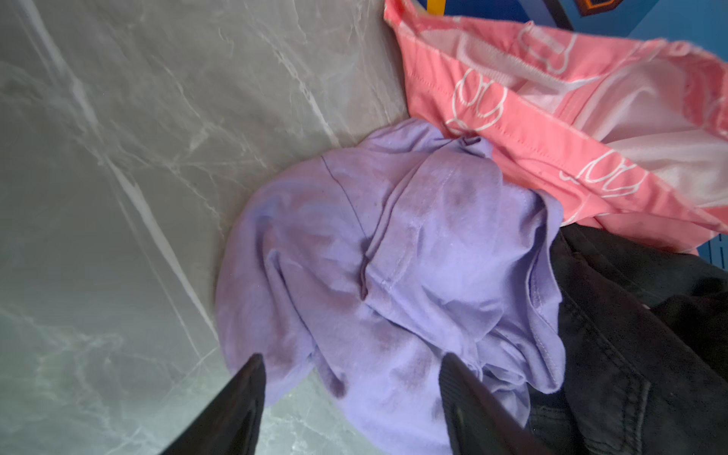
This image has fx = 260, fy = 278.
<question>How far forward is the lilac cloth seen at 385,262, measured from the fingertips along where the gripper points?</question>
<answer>2.8 inches</answer>
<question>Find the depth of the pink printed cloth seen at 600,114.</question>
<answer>7.2 inches</answer>
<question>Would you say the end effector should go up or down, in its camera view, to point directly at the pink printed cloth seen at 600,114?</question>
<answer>Up</answer>
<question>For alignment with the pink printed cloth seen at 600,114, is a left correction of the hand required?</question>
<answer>No</answer>
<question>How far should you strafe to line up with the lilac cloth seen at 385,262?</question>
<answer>Right 0.8 inches</answer>
